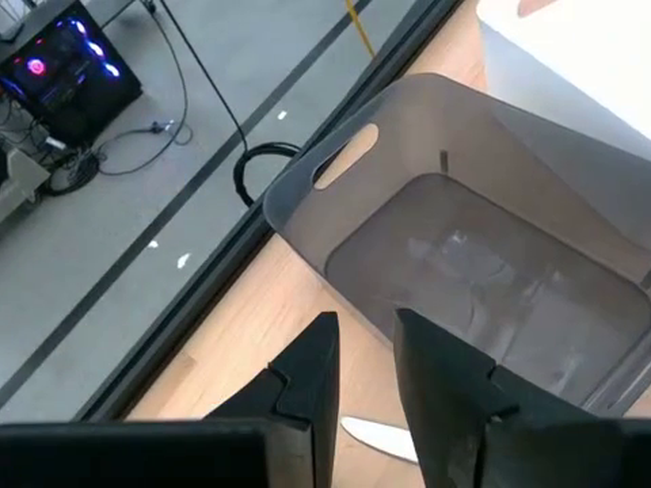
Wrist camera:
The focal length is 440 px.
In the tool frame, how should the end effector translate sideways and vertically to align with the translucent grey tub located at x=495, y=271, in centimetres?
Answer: It's 9.6 cm right and 4.9 cm down in the gripper's frame.
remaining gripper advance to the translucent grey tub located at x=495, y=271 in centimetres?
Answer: 15.1 cm more.
